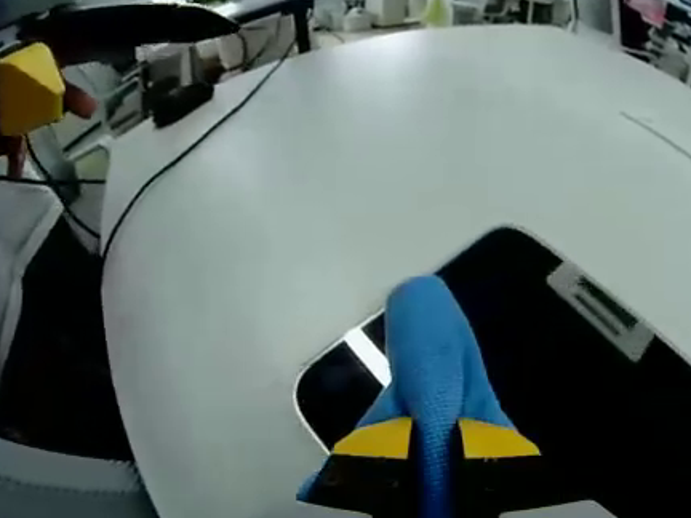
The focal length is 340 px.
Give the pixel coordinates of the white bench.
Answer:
(416, 136)

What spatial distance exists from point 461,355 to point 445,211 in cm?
11.3

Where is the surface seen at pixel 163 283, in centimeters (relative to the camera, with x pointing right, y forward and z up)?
(-12.3, 20.3, -1.5)

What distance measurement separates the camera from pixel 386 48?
1.584 ft

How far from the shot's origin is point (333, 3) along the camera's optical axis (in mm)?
3687

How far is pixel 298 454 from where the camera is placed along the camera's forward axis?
0.126m

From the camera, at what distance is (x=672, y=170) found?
21.3 centimetres

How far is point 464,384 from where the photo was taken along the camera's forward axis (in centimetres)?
11.0

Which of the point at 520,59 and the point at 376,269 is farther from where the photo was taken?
the point at 520,59

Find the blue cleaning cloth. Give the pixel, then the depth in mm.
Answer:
(431, 352), 113 mm

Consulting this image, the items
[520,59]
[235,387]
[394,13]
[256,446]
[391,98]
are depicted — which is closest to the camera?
[256,446]

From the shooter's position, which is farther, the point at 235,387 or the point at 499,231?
the point at 499,231

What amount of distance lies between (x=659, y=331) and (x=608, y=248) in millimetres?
65

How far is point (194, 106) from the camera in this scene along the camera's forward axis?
0.405 m

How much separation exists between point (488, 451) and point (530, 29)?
0.959m

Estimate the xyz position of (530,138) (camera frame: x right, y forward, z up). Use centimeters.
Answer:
(16.0, 25.5, 11.2)

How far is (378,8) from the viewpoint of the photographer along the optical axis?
3.514 meters

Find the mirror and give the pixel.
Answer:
(605, 392)

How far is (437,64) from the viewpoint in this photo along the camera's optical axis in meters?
0.403

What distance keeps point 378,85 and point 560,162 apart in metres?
0.230
